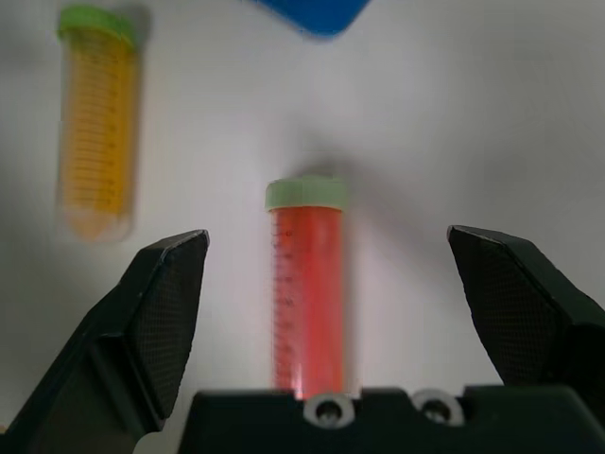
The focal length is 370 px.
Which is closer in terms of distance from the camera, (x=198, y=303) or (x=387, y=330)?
(x=198, y=303)

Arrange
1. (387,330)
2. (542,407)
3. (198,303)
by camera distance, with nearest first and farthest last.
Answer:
(542,407)
(198,303)
(387,330)

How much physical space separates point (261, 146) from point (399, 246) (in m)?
0.080

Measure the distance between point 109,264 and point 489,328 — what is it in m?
0.175

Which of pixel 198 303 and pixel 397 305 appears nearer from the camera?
pixel 198 303

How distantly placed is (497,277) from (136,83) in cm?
19.4

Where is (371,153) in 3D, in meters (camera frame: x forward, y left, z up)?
(0.172, -0.033, 0.033)

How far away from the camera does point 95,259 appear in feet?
0.625

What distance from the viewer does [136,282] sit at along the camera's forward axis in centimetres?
6.9

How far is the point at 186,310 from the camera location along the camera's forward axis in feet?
0.275

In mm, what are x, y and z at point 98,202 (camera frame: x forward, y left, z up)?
(181, 97, 11)

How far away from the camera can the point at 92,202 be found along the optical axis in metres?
0.181

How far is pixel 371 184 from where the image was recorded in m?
0.170

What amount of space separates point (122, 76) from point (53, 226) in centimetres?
8.7

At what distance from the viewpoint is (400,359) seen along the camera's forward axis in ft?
0.519

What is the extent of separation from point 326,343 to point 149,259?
0.098 meters

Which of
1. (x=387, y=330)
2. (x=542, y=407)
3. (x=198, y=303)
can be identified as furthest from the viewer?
(x=387, y=330)

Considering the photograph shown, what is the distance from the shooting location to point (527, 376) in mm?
69

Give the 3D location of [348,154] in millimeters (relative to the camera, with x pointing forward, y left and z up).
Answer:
(174, -23, 33)

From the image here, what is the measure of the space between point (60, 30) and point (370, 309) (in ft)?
0.639

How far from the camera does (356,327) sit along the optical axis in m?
0.165

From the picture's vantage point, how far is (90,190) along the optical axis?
18.2 centimetres

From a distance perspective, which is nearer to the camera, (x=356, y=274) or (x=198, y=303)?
(x=198, y=303)
